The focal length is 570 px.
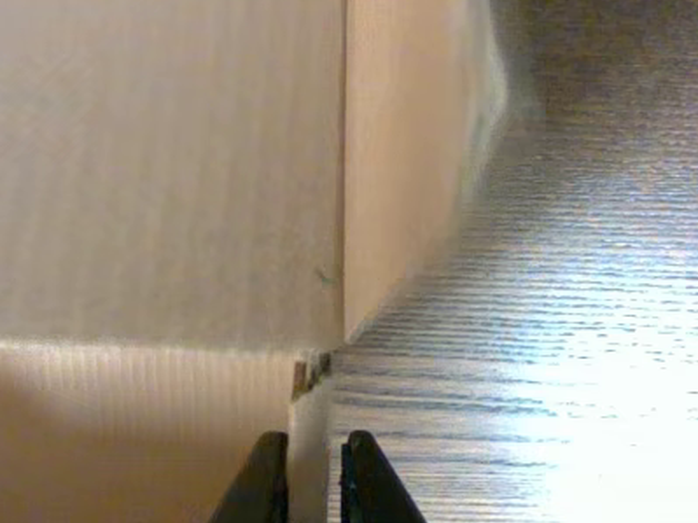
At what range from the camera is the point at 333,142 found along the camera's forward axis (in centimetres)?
15.5

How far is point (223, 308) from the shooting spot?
0.548ft

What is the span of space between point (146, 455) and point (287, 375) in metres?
0.05

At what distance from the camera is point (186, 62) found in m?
0.15

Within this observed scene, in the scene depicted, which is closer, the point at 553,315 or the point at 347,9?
the point at 347,9

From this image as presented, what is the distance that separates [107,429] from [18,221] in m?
0.07

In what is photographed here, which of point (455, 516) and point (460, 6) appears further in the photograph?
point (455, 516)

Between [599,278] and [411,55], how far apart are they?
0.275ft

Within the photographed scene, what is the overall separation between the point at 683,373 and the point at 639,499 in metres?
0.05

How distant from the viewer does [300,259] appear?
0.16 meters

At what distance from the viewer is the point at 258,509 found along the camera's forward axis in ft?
0.22

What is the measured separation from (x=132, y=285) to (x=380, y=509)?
0.397ft

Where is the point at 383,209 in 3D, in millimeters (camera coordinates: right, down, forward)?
(10, -15, 161)

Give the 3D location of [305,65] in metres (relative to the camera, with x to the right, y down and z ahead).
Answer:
(-0.012, -0.052, 0.150)

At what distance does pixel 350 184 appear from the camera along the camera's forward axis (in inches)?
6.25

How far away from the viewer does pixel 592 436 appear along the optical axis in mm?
182

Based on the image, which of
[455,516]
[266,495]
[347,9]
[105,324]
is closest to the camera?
[266,495]

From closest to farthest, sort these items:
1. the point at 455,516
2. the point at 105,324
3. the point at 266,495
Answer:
1. the point at 266,495
2. the point at 105,324
3. the point at 455,516

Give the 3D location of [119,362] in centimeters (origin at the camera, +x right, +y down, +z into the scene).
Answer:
(-7.0, 3.1, 17.0)

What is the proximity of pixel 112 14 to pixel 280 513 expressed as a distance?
132 millimetres

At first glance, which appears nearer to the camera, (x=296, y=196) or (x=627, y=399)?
(x=296, y=196)

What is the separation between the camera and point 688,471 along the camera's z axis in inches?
7.34

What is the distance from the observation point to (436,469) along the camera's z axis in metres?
0.18
